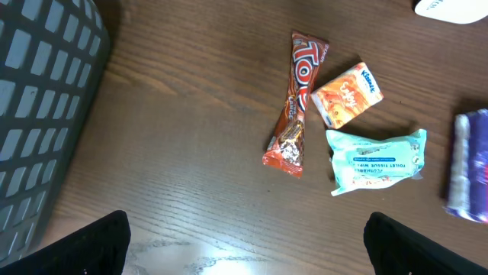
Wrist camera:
How far are you from the red snack bar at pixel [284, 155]? Measure from the fingertips. That's about 21.0 centimeters.
How big is the gap between the gripper tips and the orange packet at pixel [343, 98]? 24.8 centimeters in a straight line.
Is the separation between the green packet at pixel [374, 163] and the tool tip below 40 centimeters? Write 1 for yes and 0 for no. 1
